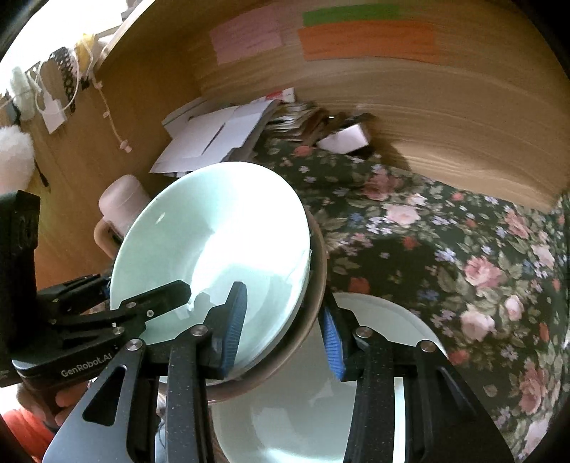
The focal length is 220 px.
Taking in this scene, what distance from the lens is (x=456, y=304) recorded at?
16.9cm

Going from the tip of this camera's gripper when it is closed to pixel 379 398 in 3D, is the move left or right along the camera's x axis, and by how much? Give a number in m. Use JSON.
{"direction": "right", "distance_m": 0.027}

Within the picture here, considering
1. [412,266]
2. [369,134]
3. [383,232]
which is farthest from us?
[369,134]

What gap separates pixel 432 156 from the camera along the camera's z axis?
0.28 meters

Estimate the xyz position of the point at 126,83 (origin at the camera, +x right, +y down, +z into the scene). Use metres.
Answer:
(-0.275, -0.275, 0.250)

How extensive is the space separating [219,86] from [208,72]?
42mm

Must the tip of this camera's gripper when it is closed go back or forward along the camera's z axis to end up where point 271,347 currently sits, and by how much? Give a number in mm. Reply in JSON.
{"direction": "back", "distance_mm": 46}

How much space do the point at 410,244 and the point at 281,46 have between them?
36.0 cm

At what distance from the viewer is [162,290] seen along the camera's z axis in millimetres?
133

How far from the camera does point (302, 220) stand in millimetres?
109

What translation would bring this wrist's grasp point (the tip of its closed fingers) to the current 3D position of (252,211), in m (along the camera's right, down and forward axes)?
(-0.020, -0.054, 0.024)

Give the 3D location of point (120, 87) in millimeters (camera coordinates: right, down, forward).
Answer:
(-280, -262, 244)

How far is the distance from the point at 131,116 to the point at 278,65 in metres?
0.28

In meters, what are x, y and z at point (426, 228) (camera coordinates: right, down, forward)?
(0.195, -0.010, 0.243)

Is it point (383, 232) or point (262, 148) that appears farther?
point (262, 148)

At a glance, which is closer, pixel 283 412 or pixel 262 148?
pixel 283 412

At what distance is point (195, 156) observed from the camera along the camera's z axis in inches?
10.83

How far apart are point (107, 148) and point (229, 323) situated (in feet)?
1.24

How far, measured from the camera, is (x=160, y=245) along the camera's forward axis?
162 mm

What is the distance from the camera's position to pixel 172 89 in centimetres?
34.0

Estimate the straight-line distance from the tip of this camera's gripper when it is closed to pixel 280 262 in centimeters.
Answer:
2.1

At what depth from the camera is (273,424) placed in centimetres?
14.1

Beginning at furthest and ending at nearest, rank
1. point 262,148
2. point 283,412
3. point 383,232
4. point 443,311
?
point 262,148 → point 383,232 → point 443,311 → point 283,412

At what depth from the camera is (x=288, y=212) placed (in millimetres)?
126

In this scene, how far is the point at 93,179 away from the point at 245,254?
329mm

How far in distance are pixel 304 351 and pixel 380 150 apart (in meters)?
0.33

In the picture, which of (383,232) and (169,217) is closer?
(169,217)
